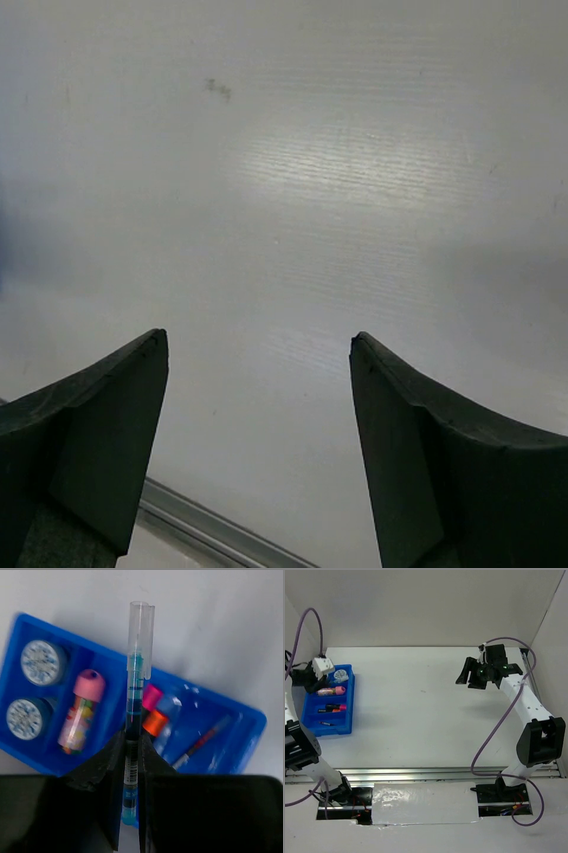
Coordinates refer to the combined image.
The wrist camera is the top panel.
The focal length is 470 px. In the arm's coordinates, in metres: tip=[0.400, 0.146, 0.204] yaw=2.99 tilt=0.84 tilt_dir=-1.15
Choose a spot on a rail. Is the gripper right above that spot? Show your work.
Rail: at (206, 529)
Where the gripper would land: (413, 263)
Gap right in the picture ≈ -0.192 m
Gap up in the picture ≈ -0.287 m
Picture right, in the arm's axes = (cos(yaw), sin(yaw)) = (cos(2.99), sin(2.99)) = (-0.989, 0.151)
Picture up, in the arm's axes = (-sin(yaw), cos(yaw)) = (-0.151, -0.989)
Move = gap right × picture right + gap up × picture up = -0.192 × (-0.989, 0.151) + (-0.287) × (-0.151, -0.989) = (0.233, 0.255) m
Goal = tip + move = (0.400, 0.146) + (0.233, 0.255) = (0.633, 0.401) m
Distance to move = √(0.233² + 0.255²) = 0.345 m
Lined up (within 0.02 m)? 0.345 ≥ 0.02, so no
